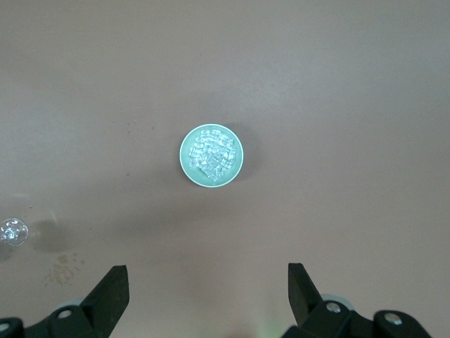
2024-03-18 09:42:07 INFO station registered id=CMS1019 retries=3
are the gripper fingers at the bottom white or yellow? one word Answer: Black
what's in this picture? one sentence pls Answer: A small mint-green round container full of clear, ice-like pieces sits on a plain greyish surface, with black gripper fingers at the bottom edge.
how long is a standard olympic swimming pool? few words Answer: 50 metres long
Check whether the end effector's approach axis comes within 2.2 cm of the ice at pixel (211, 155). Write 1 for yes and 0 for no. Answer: 0
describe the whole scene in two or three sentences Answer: The camera looks down at a plain grey-beige surface with a round mint-green container holding clear and whitish pieces. A clear, shiny object is partly in view at the left edge, near some brownish specks on the surface. Two black gripper fingers reach in from the bottom corners.
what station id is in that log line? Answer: The station id is CMS1019.
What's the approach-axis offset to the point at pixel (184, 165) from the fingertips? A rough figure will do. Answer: approximately 43 cm
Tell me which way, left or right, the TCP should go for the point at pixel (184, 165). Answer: left
